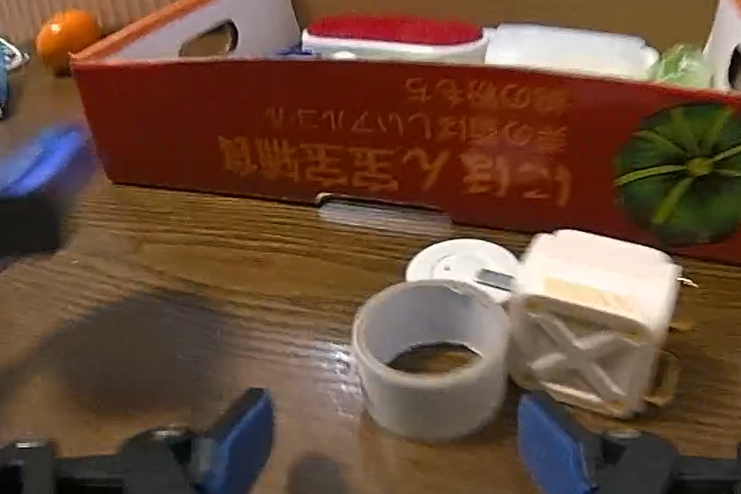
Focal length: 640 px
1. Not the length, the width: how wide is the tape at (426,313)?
4.1 centimeters
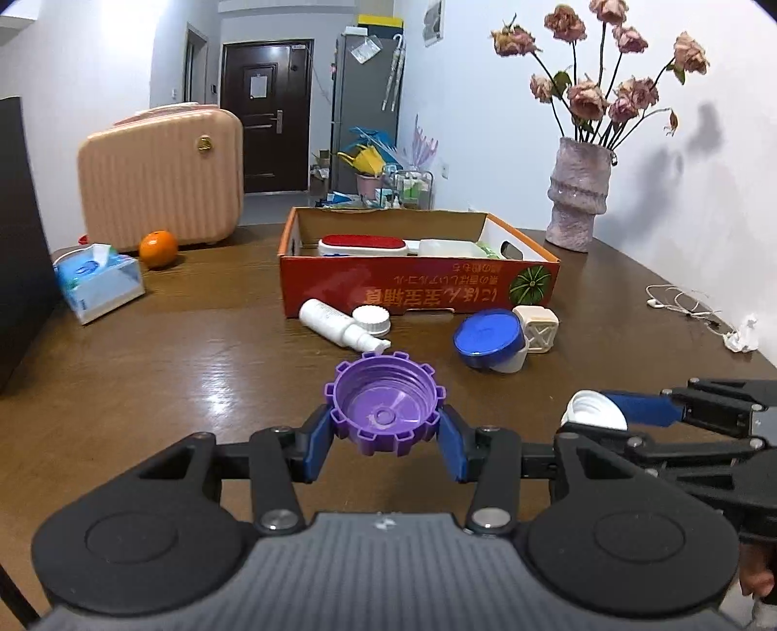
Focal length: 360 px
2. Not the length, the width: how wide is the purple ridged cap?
4.4 centimeters
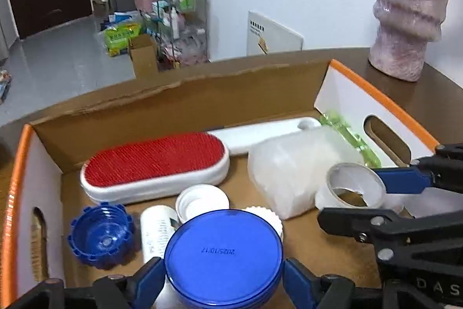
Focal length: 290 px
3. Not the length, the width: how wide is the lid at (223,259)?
5.8 centimeters
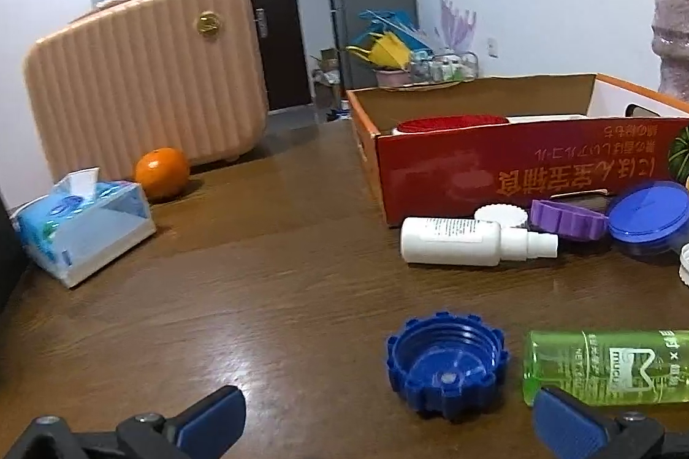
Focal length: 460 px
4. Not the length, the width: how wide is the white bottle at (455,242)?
2.7 centimeters
